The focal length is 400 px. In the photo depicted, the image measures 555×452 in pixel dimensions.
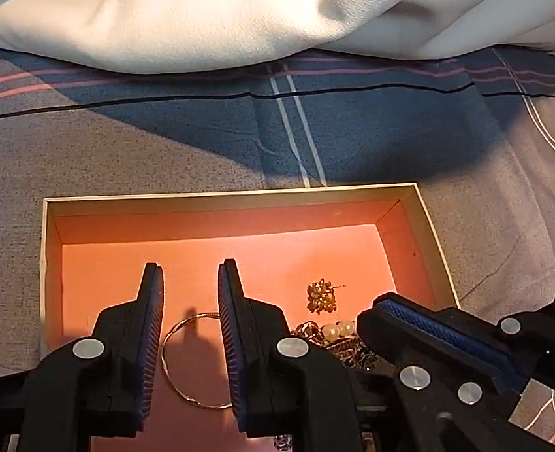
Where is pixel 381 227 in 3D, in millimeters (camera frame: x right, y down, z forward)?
(69, 2, 258)

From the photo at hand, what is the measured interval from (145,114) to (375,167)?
0.163m

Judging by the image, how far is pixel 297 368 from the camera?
0.080 metres

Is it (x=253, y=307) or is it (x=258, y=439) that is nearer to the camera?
(x=253, y=307)

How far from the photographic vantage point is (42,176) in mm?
209

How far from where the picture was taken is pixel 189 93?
0.261 meters

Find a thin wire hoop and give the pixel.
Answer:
[176,374]

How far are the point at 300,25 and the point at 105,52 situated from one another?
0.354ft

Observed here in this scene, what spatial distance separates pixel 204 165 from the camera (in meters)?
0.243

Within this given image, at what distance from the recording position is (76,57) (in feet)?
0.639

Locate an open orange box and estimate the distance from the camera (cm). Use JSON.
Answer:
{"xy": [431, 240], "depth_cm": 21.6}

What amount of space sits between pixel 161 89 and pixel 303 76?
112 mm

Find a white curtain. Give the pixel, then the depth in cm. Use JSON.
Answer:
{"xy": [192, 24], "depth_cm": 16.5}

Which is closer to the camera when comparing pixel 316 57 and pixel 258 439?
pixel 258 439

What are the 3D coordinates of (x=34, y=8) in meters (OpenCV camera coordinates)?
(-0.149, -0.136, 0.191)

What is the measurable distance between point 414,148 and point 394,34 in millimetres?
90

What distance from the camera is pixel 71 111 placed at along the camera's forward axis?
0.763 feet

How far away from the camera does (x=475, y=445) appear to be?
0.060 metres

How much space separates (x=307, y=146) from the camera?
0.893 feet

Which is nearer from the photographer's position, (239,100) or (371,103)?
(239,100)
